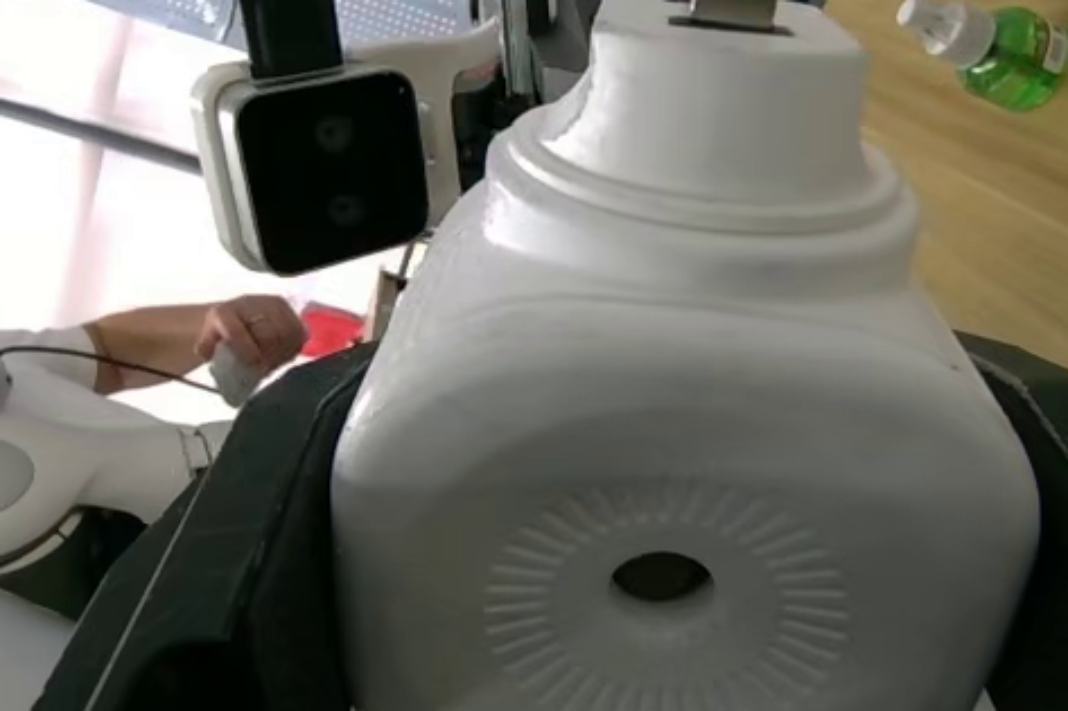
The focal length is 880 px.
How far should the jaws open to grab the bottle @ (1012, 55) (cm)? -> 4
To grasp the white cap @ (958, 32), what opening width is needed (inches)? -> 1
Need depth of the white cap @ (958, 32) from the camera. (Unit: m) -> 0.42
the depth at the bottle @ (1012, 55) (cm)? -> 42
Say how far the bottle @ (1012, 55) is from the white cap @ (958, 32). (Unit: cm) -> 3
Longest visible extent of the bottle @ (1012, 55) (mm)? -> 82
